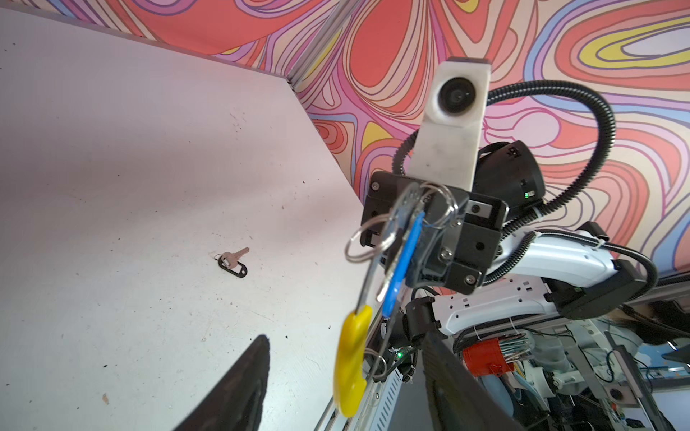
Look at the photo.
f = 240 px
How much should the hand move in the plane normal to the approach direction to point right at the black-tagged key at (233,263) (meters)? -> You'd move 0.181 m to the left and 0.159 m down.
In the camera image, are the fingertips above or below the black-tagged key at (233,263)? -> In the camera image, the fingertips are below the black-tagged key at (233,263).
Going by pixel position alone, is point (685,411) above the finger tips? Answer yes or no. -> No.
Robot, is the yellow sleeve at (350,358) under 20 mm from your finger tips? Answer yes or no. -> yes
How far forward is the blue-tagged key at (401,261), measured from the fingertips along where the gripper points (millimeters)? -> It's 23 mm.
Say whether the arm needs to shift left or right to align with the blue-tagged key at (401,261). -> It's right for the blue-tagged key at (401,261).
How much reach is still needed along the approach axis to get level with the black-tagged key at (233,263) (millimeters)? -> 257 mm more.
